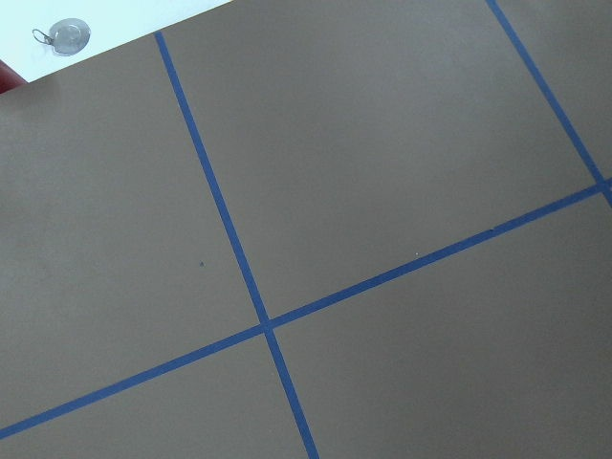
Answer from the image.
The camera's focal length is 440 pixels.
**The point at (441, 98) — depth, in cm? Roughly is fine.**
~52 cm.

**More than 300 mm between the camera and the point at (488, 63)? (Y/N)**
Y.

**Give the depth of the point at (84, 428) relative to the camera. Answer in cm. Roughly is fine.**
~47 cm.

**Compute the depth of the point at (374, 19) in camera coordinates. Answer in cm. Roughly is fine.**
~55 cm.

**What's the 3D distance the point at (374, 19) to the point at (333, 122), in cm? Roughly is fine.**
~15 cm.

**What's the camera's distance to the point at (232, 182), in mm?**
~517 mm.

